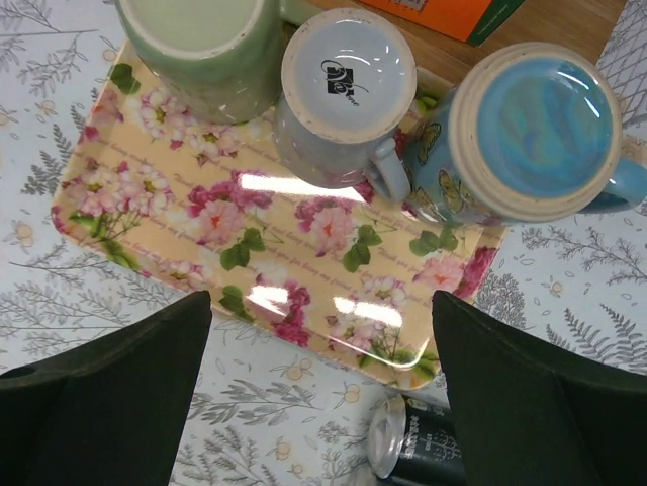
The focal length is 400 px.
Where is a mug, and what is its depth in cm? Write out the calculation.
Location: (349, 66)
Endpoints: (281, 99), (408, 106)
Size in the image = √((408 − 281)² + (106 − 99)²) = 127 px
Physical size ≈ 6.2 cm
Depth = focal length × physical size ÷ size in the image = 400 × 6.2 ÷ 127 = 19.5 cm
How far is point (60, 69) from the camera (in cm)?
27.6
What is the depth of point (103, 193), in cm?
28.0
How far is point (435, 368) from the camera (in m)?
0.291
